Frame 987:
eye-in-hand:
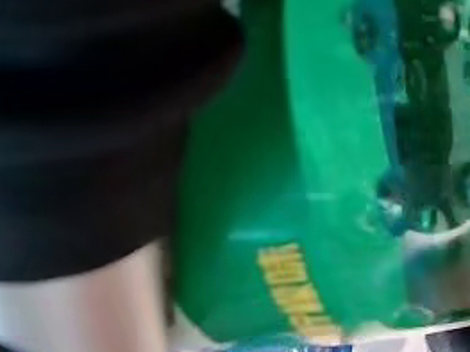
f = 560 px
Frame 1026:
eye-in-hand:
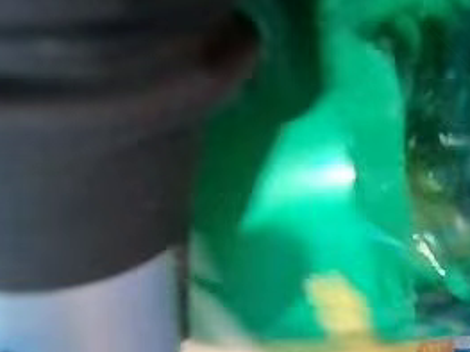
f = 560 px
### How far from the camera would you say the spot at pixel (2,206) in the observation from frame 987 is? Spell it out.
three inches

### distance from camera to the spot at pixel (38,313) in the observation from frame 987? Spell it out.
three inches

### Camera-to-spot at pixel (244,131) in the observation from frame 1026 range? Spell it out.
three inches

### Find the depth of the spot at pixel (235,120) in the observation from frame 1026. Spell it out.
three inches

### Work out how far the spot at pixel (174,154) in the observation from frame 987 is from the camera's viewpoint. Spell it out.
three inches

